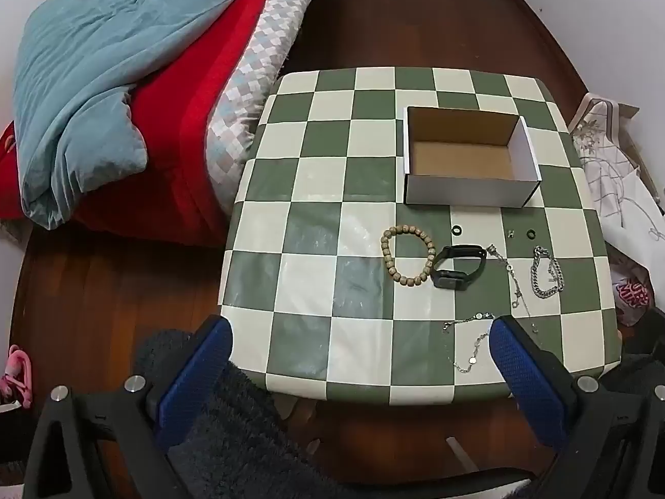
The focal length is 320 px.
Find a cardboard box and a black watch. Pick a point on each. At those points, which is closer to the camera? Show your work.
Cardboard box: pixel (462, 156), depth ~ 46.2 cm
Black watch: pixel (457, 281), depth ~ 38.2 cm
Compare the depths: 38.2 < 46.2
Closer to the camera: black watch
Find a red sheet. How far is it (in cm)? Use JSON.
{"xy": [167, 203], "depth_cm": 59.0}
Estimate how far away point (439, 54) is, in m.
1.267
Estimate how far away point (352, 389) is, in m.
0.336
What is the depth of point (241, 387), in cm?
32.4
